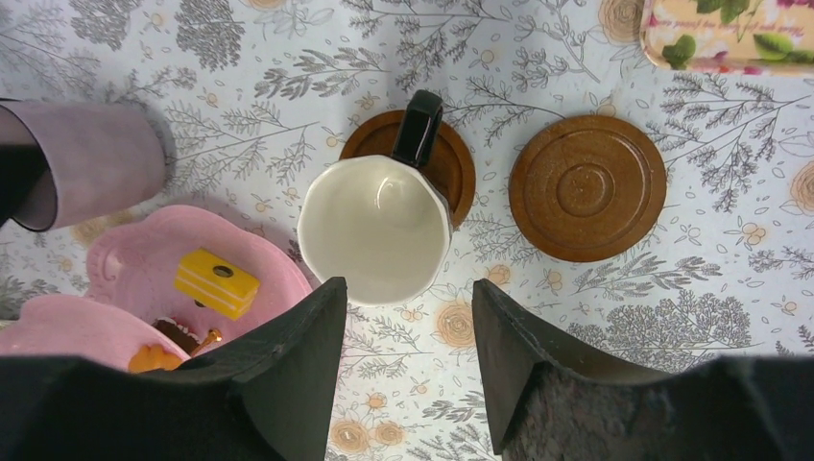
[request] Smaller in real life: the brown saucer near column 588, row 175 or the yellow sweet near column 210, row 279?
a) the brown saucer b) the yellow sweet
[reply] b
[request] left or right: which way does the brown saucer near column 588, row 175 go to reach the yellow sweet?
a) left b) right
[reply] a
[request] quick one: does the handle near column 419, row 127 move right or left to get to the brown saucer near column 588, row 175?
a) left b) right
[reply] b
